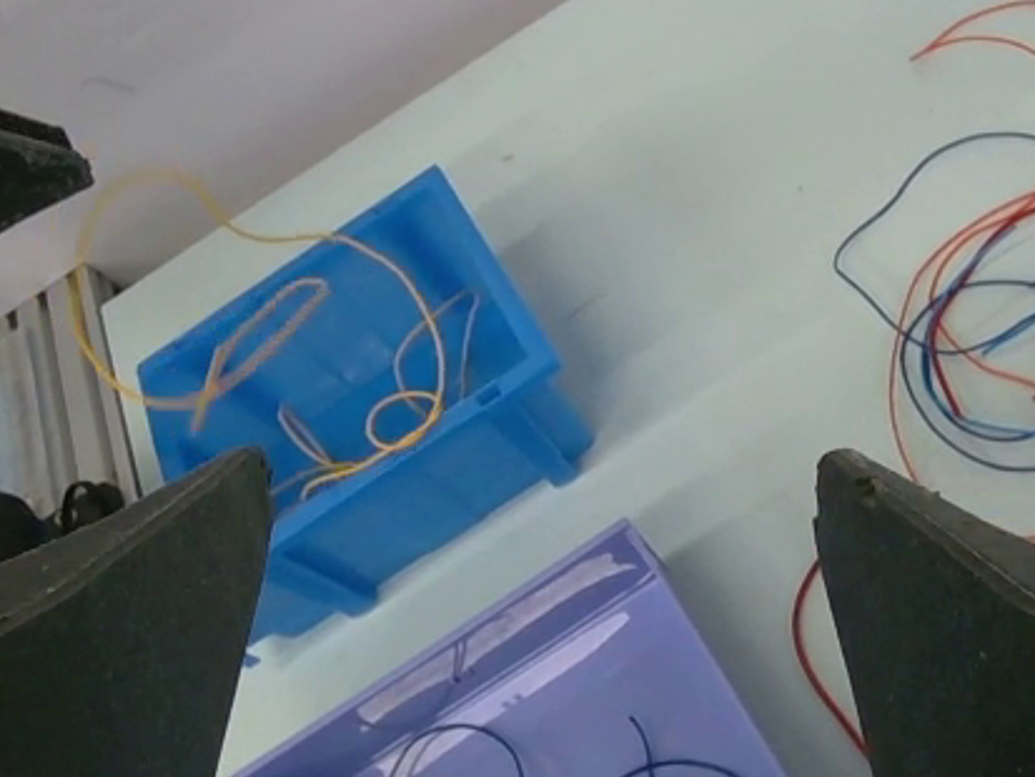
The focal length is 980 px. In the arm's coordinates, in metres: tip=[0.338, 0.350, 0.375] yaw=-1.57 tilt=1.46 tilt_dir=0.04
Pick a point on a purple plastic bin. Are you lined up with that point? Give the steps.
Purple plastic bin: pixel (595, 650)
Spot straight below the gripper: (784, 772)
Offset right in the picture ≈ -0.093 m
Offset up in the picture ≈ 0.073 m
Picture right, in the arm's axes = (cos(yaw), sin(yaw)) = (cos(-1.57), sin(-1.57)) = (0.001, -1.000)
Picture up, in the arm's axes = (-sin(yaw), cos(yaw)) = (1.000, 0.001)
Move = offset right · picture right + offset up · picture up = -0.093 · (0.001, -1.000) + 0.073 · (1.000, 0.001) = (0.073, 0.093) m
Goal = tip + move = (0.338, 0.350) + (0.073, 0.093) = (0.411, 0.443) m
Length of the move = √(0.073² + 0.093²) = 0.118 m
Lined up (within 0.02 m)? 0.118 ≥ 0.02, so no
